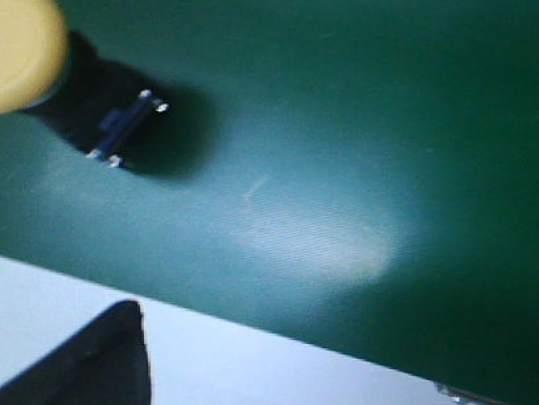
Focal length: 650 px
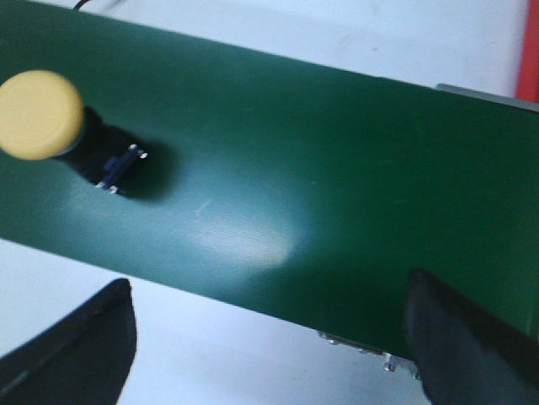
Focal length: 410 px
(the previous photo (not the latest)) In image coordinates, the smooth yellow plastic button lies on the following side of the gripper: left.
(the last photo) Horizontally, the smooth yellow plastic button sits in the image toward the left.
